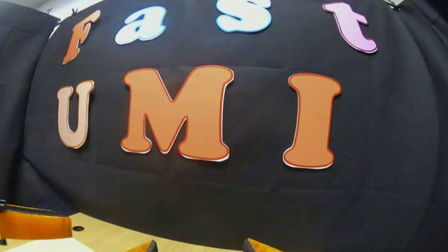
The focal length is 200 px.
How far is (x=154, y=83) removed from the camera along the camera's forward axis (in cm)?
58.6

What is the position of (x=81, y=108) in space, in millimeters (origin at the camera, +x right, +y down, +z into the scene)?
(-568, -104, 651)

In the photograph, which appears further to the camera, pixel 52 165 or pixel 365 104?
pixel 52 165

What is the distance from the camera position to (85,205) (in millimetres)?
642

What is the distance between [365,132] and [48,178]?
4.267 feet

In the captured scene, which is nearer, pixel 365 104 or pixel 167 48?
pixel 365 104

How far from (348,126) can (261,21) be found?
431 mm

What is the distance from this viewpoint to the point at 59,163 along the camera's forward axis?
658 mm

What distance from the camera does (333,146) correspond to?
484 mm

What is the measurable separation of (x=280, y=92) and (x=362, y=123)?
25.8cm

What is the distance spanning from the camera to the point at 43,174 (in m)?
0.657

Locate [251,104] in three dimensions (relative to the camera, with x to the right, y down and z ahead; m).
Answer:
(0.075, -0.067, 0.525)

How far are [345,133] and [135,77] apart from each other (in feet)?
2.211

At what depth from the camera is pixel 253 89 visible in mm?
527

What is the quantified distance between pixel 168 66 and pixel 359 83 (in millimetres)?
580

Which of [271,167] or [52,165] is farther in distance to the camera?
[52,165]

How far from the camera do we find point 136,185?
1.944 feet

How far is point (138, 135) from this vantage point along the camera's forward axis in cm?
58.7

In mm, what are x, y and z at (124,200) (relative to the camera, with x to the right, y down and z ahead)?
(-361, 300, 605)

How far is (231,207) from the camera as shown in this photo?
1.784ft

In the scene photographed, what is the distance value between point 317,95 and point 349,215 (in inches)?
16.65
